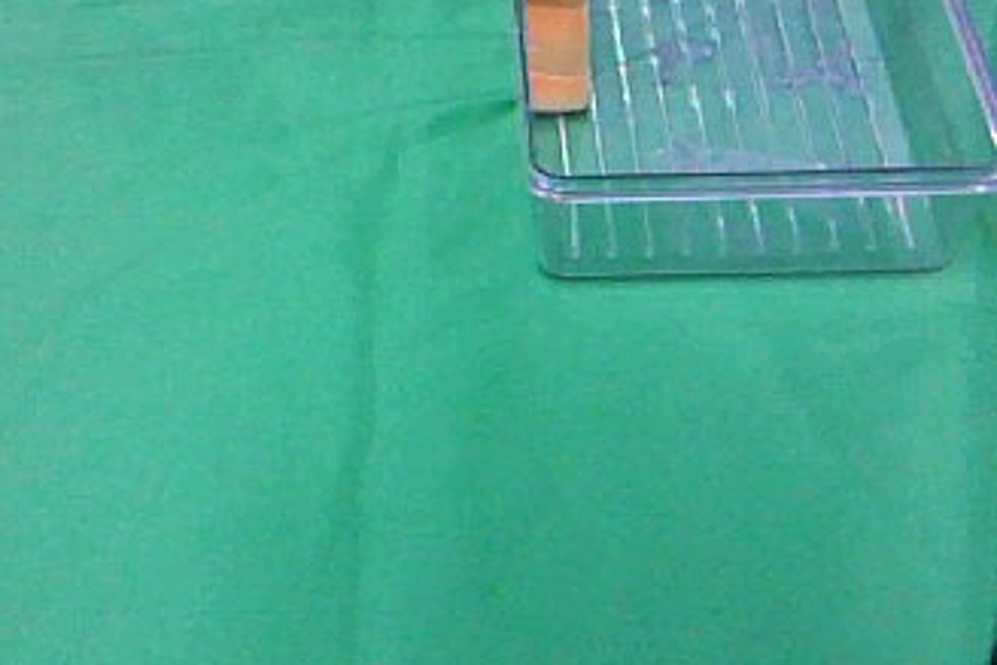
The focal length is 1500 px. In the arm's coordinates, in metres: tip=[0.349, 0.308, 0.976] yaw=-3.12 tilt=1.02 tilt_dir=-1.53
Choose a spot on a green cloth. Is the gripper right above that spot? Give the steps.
Green cloth: pixel (351, 614)
Going straight down, the gripper lands: below the picture
Error right in the picture: about -0.014 m
Error up in the picture: about 0.106 m
Picture right, in the arm's axes = (cos(yaw), sin(yaw)) = (cos(-3.12), sin(-3.12)) = (-1.000, -0.022)
Picture up, in the arm's axes = (-sin(yaw), cos(yaw)) = (0.022, -1.000)
Move = error right * picture right + error up * picture up = -0.014 * (-1.000, -0.022) + 0.106 * (0.022, -1.000) = (0.016, -0.106) m
New position = tip + move = (0.349, 0.308) + (0.016, -0.106) = (0.365, 0.202) m
Length of the move = sqrt(0.016^2 + (-0.106)^2) = 0.107 m
Lined up (within 0.02 m)? 0.107 >= 0.02, so no
